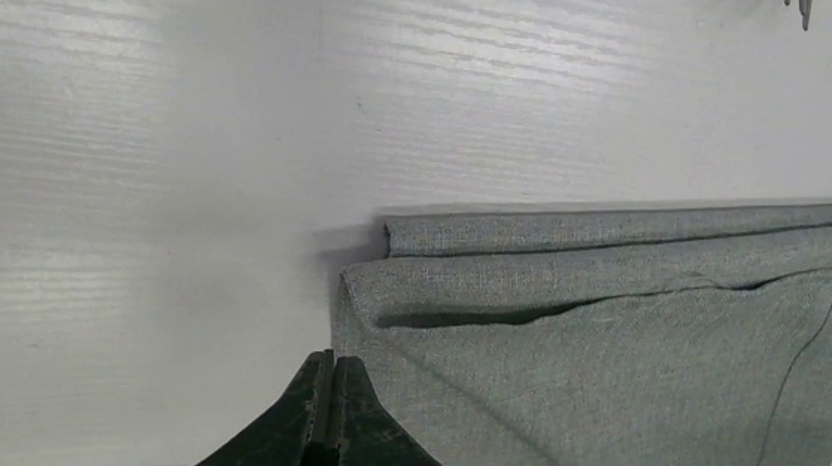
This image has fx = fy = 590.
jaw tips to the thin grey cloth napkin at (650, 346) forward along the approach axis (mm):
58
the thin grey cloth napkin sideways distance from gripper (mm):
right 130
